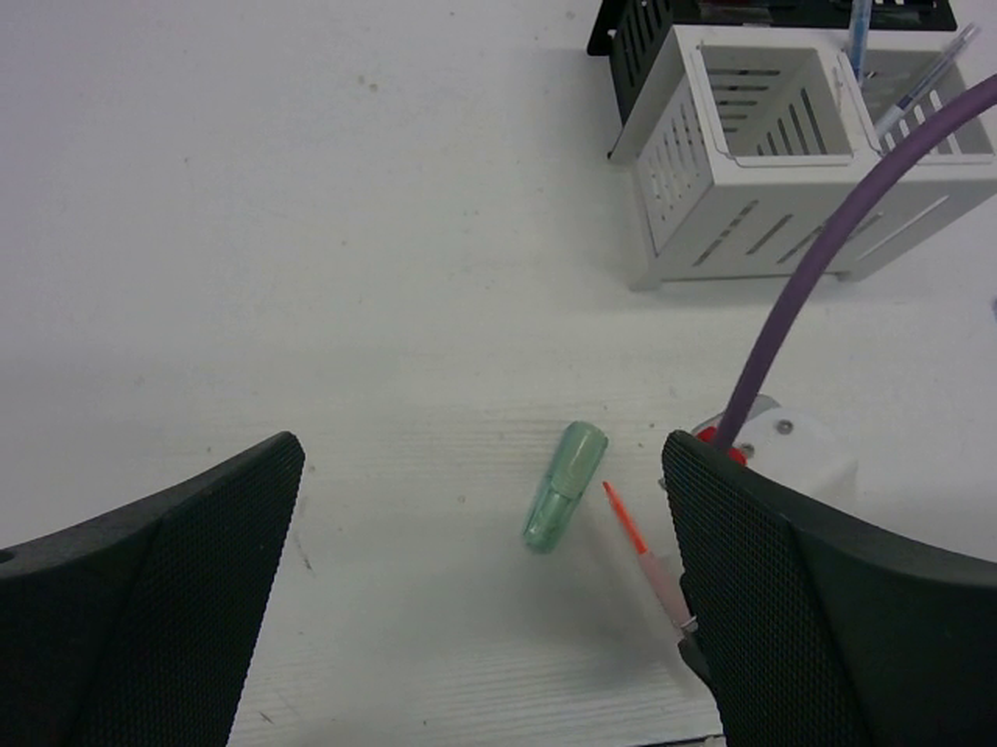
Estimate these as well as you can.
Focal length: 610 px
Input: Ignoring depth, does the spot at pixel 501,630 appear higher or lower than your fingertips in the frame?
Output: Lower.
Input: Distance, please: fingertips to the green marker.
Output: 23.9 cm.
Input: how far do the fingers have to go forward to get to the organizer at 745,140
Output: 31.8 cm.
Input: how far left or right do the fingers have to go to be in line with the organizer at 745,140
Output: 17.4 cm right.
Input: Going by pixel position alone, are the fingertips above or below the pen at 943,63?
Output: Below.
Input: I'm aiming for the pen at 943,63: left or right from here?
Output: Right.
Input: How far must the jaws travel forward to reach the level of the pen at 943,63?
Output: 29.7 cm.
